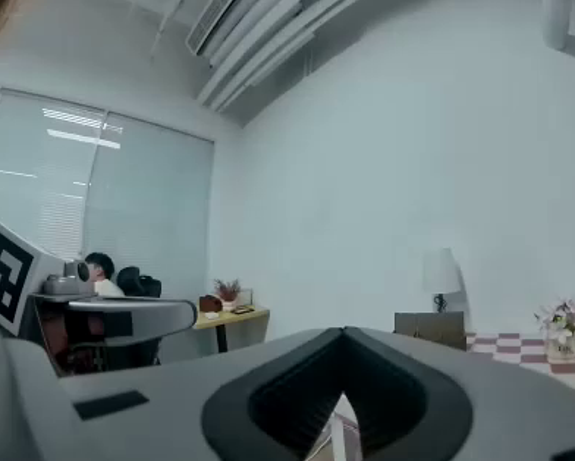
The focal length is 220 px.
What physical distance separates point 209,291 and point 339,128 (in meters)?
1.822

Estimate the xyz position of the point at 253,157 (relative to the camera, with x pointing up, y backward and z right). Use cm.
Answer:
(71.6, -218.2, -35.8)

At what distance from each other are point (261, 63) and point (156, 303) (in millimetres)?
2136

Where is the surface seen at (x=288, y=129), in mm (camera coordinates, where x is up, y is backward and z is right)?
(839, -1774, -17)

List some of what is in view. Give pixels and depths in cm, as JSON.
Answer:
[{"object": "container", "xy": [431, 329], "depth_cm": 59.4}]

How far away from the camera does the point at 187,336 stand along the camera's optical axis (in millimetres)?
1900

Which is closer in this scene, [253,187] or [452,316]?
[452,316]

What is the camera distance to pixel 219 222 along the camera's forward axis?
2.250 m

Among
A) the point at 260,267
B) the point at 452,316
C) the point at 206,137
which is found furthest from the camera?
the point at 206,137

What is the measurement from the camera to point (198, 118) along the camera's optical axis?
7.228 ft

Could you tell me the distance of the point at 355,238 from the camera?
1195mm

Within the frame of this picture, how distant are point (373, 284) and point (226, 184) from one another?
71.54 inches

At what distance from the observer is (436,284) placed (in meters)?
0.687

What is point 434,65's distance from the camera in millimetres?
831

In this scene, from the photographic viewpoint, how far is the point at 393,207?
40.05 inches

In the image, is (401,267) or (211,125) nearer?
(401,267)

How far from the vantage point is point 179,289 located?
1.968 meters

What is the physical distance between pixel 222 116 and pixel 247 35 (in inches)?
41.90
